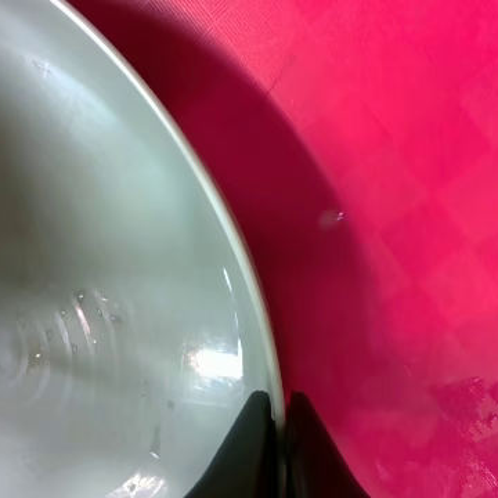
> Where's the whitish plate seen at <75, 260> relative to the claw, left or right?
Left
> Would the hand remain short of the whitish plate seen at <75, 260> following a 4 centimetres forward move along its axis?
No
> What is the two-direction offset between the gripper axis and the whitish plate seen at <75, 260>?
4.6 centimetres left, then 2.6 centimetres up
